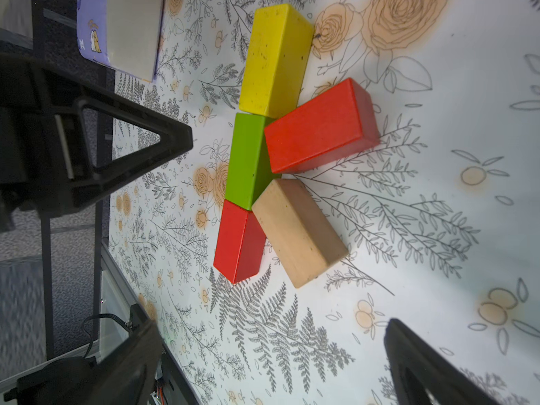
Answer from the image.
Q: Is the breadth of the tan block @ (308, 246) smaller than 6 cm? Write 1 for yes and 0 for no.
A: 1
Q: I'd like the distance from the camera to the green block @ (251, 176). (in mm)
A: 161 mm
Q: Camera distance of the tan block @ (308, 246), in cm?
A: 13.3 cm
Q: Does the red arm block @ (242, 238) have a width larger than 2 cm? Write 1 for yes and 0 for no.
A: 1
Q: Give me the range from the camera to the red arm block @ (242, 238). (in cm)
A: 17.1 cm
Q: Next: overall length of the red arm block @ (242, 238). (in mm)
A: 57 mm
